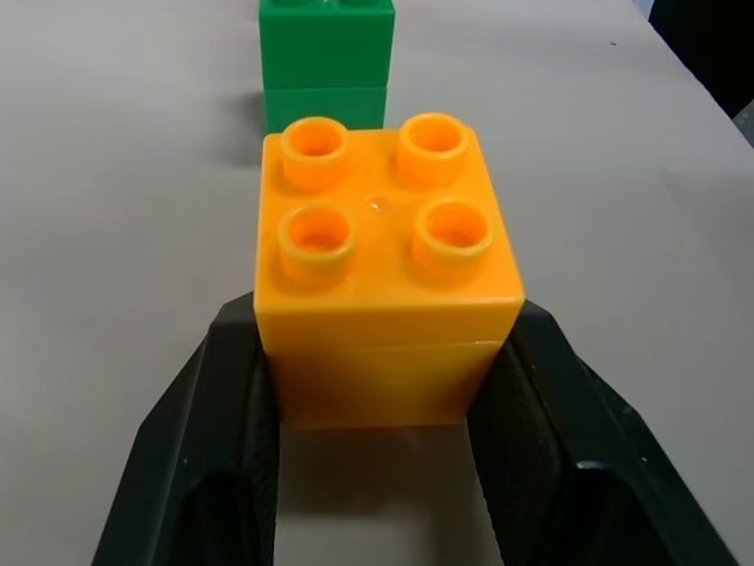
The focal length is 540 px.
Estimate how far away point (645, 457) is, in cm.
6.0
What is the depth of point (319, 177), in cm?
7.6
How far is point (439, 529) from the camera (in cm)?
8.0
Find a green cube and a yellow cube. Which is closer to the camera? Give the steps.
Green cube: at (329, 36), depth ≈ 12.2 cm
Yellow cube: at (378, 258), depth ≈ 7.0 cm
Depths: 7.0 < 12.2
Answer: yellow cube
